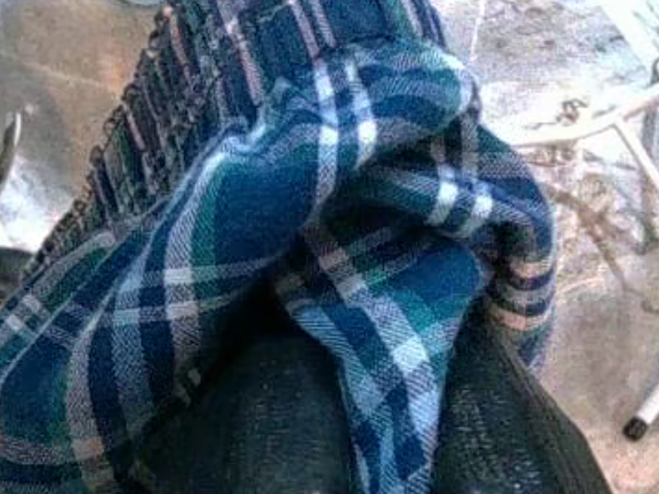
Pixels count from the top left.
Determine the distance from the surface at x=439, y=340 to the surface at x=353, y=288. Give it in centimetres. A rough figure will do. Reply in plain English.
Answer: The surface at x=439, y=340 and the surface at x=353, y=288 are 1 centimetre apart.
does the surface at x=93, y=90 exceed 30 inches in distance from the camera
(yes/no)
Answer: Yes.
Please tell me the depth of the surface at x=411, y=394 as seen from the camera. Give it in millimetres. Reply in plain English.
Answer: Looking through the camera, the surface at x=411, y=394 is about 65 millimetres away.
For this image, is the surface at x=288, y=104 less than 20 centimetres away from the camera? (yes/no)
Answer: Yes.
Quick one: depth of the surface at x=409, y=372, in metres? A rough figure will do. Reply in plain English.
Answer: The surface at x=409, y=372 appears at a camera distance of 0.07 metres.
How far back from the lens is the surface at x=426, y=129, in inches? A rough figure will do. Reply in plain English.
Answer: The surface at x=426, y=129 has a depth from the camera of 3 inches.
